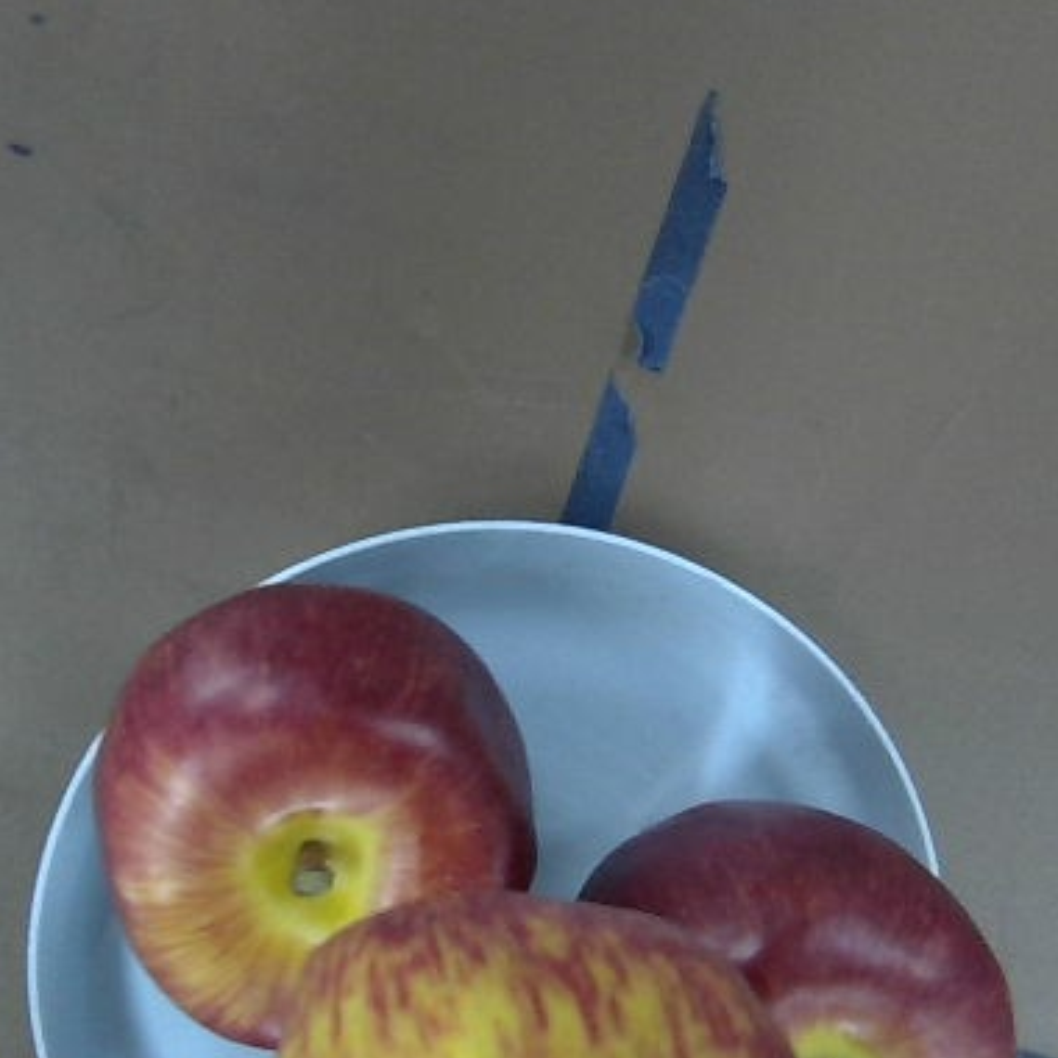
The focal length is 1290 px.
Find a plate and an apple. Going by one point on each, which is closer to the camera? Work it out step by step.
Plate: at (664, 691), depth ~ 26.6 cm
Apple: at (310, 755), depth ~ 19.9 cm
Compare the depths: 19.9 < 26.6
Answer: apple
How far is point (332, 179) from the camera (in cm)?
25.0
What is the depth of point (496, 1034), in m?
0.12
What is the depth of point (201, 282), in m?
0.25
